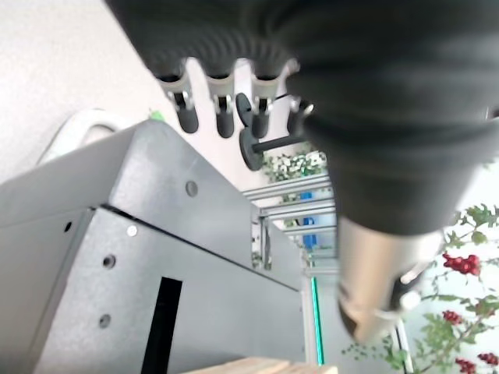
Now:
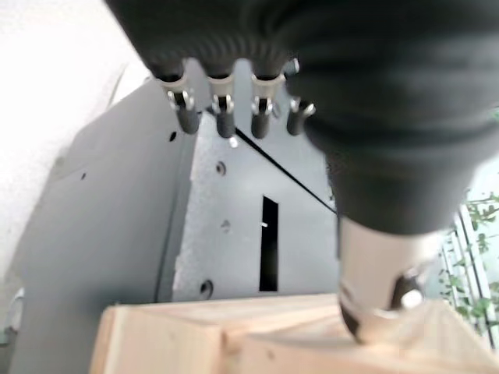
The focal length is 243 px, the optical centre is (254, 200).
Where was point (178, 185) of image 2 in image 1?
[56, 284]
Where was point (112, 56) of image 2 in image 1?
[57, 104]
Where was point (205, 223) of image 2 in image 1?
[77, 324]
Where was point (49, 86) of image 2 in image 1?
out of view
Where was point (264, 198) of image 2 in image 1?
[163, 279]
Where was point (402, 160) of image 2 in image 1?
on the gripper
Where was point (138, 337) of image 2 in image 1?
out of view
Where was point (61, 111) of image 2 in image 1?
out of view
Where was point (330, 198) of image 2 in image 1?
[255, 259]
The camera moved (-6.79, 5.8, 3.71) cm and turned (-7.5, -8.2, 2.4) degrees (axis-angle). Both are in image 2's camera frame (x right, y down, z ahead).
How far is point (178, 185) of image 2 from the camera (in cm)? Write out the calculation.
In image 1: (56, 284)
Lens distortion: small
With the camera's turn undone = (56, 284) rotated by (7.5, 8.2, -2.4) degrees = (116, 250)
Parallax in y = 250 - 185 = 65 px
Pixels from centre = 250 - 200 = 50 px
Depth = (focal length * move down - pixels from centre * move ahead) / parallax = (243 * 5.8 - 50 * 3.71) / 65 = (1409.4 - 185.5) / 65 = 1223.9 / 65 = 18.8 cm
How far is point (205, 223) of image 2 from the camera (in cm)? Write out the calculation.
In image 1: (77, 324)
Lens distortion: small
With the camera's turn undone = (77, 324) rotated by (7.5, 8.2, -2.4) degrees = (137, 284)
Parallax in x = 137 - 205 = -68 px
Pixels from centre = 137 - 254 = -117 px
Depth = (focal length * move right - pixels from centre * move ahead) / parallax = (243 * (-6.79) - (-117) * 3.71) / (-68) = (-1649.97 - (-434.07)) / (-68) = -1215.9 / (-68) = 17.9 cm
